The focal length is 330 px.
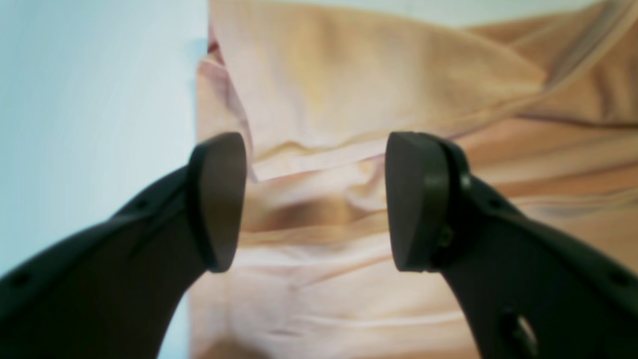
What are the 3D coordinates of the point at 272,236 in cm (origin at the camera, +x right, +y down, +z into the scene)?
(-2.6, 3.2, 18.5)

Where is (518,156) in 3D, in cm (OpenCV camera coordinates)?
(9.9, -1.2, 16.0)

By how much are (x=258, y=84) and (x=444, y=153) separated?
0.480 feet

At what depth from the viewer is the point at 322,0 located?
0.201m

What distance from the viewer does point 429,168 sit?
0.082 metres

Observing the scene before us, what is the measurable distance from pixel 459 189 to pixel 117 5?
285 mm

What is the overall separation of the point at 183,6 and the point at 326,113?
13.8 cm

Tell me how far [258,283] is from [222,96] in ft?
0.385

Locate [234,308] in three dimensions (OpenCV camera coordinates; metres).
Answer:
(-0.047, 0.072, 0.183)

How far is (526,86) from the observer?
16.3 centimetres

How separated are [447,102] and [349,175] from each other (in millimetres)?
66

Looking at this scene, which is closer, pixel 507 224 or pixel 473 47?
pixel 507 224

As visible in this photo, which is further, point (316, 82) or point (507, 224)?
point (316, 82)

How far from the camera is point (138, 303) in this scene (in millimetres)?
71

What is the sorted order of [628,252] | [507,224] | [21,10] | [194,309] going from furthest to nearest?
[21,10] > [194,309] > [628,252] > [507,224]

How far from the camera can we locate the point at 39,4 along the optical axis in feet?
0.880

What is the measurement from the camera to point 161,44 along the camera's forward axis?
0.227 m

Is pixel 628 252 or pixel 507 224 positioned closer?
pixel 507 224

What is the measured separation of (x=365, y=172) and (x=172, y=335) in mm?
145

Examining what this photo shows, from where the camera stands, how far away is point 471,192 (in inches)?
3.17

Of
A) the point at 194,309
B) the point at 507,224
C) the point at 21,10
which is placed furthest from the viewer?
the point at 21,10

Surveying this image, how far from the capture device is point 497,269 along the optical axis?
0.237 ft

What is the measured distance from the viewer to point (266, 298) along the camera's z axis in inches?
7.09
